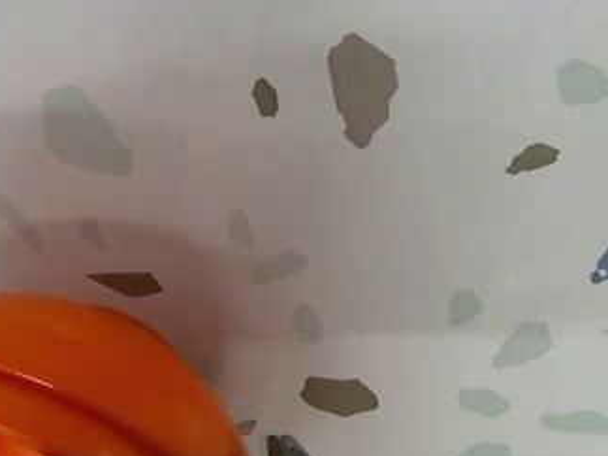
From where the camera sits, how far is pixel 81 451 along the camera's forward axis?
11.1cm

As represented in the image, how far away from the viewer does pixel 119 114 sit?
148 mm

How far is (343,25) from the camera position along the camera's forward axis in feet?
0.430

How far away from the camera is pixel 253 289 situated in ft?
0.549

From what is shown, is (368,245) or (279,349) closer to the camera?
(368,245)

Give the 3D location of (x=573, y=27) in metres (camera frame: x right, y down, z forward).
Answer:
(0.042, -0.031, 0.125)

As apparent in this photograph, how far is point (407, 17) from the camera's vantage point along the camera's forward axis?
0.422ft

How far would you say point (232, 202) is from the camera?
0.155 m

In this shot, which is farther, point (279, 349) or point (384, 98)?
point (279, 349)

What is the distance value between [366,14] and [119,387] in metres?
0.076

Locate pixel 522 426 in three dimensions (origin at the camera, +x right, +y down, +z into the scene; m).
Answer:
(0.052, 0.048, 0.176)

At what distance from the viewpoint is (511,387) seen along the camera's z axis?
0.170 meters

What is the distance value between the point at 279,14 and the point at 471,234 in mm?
56

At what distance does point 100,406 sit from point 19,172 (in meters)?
0.068

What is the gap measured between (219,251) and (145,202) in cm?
1.9

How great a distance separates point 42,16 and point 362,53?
60 millimetres

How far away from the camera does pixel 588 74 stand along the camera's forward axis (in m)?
0.129

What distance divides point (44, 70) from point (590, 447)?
14.9 centimetres

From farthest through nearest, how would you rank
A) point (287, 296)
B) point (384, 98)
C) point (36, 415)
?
point (287, 296) → point (384, 98) → point (36, 415)

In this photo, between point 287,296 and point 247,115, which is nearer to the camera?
point 247,115

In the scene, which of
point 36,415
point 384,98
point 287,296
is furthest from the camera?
point 287,296

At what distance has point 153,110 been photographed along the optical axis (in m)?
0.146

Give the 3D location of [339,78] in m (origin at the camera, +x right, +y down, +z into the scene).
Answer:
(0.006, -0.026, 0.136)
